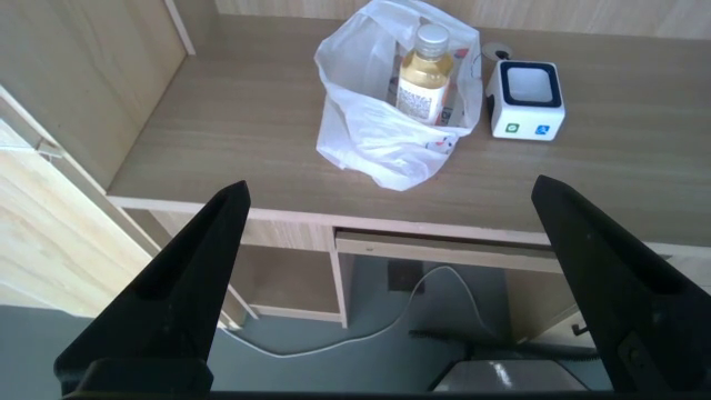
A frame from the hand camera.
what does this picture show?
a gripper's two dark fingers are over a wooden desk that has a white bag with a bottle in it and a small white box-like device on top.
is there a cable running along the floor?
yes, a pale cable curves across the floor under the desk.
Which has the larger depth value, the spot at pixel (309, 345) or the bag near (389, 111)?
The spot at pixel (309, 345).
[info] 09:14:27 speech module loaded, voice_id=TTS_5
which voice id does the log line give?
it's TTS_5
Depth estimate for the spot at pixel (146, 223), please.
59.2 cm.
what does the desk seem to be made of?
it looks like wood or a wood-look board.
